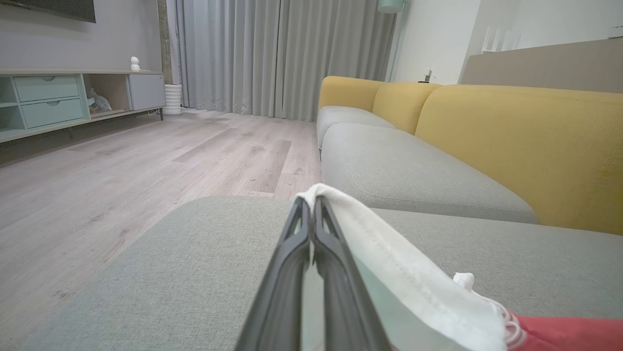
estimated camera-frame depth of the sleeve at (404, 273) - 0.10 m
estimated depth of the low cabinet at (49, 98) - 1.38 m
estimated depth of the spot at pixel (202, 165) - 1.55 m
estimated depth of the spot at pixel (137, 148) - 1.70 m
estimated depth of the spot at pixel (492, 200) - 0.64 m
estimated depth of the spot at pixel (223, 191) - 1.25 m
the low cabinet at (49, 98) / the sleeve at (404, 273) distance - 2.18 m
